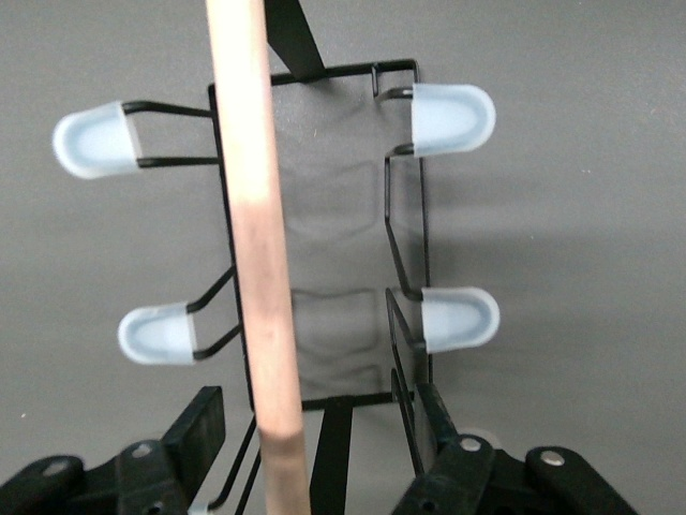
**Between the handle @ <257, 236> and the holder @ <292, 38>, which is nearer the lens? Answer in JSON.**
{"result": "handle"}

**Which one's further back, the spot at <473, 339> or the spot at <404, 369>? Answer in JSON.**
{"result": "spot at <404, 369>"}

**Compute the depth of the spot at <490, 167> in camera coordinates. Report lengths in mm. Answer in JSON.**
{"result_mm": 270}

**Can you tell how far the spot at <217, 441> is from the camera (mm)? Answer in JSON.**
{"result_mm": 148}

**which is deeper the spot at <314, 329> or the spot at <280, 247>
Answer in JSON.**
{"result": "spot at <314, 329>"}

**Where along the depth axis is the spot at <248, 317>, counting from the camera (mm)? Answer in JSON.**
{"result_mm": 111}

